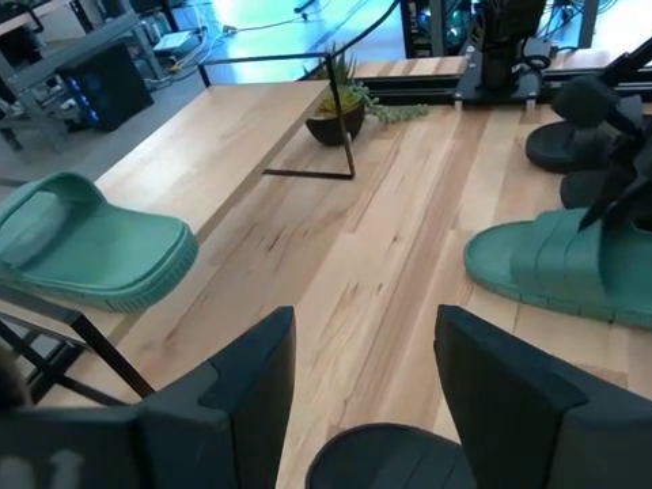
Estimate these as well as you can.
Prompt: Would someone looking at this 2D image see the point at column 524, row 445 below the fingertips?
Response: Yes

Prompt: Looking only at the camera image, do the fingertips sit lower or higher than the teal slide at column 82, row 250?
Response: Lower

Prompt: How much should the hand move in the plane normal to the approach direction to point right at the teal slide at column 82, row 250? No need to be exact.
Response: Left 21 centimetres, then down 7 centimetres

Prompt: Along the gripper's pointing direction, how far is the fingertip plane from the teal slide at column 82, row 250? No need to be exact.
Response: ~23 centimetres

